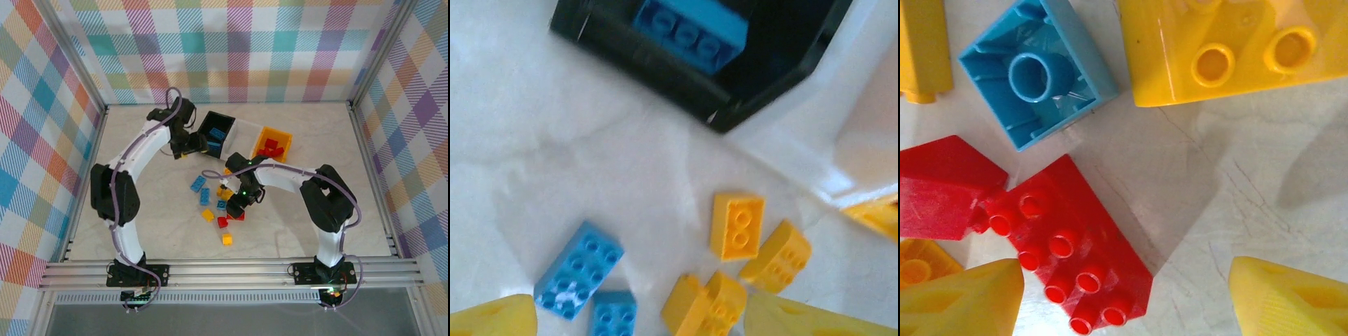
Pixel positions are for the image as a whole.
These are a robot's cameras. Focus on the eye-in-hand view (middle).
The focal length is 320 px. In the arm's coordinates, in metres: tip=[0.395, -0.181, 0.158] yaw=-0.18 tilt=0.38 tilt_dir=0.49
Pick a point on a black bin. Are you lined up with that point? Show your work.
Black bin: pixel (709, 91)
Where the gripper would land: (579, 199)
Gap right in the image ≈ 0.070 m
Gap up in the image ≈ 0.069 m
Image right, in the arm's axes = (cos(yaw), sin(yaw)) = (cos(-0.18), sin(-0.18)) = (0.984, -0.179)
Image up, in the arm's axes = (-sin(yaw), cos(yaw)) = (0.179, 0.984)
Move = gap right × image right + gap up × image up = 0.070 × (0.984, -0.179) + 0.069 × (0.179, 0.984) = (0.081, 0.055) m
Target = tip + move = (0.395, -0.181) + (0.081, 0.055) = (0.476, -0.126) m
Length of the move = √(0.081² + 0.055²) = 0.098 m
Lined up (within 0.02 m)? 0.098 ≥ 0.02, so no
